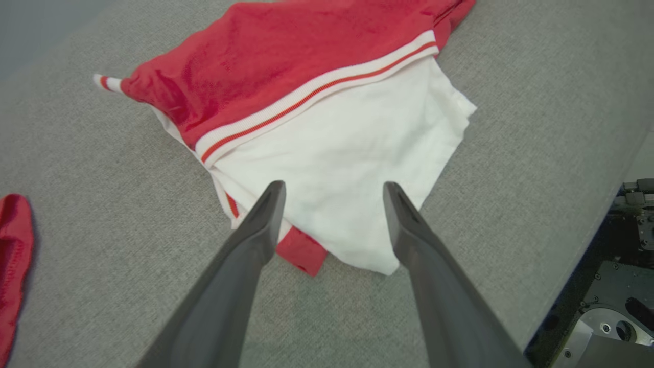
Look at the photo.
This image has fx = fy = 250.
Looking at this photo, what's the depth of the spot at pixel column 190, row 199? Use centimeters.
15.3cm
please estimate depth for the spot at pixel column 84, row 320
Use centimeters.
13.2cm
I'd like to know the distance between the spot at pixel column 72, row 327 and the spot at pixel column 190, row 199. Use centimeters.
9.5cm
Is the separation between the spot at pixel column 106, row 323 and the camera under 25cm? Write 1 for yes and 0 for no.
1
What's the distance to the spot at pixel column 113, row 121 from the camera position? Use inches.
7.0in
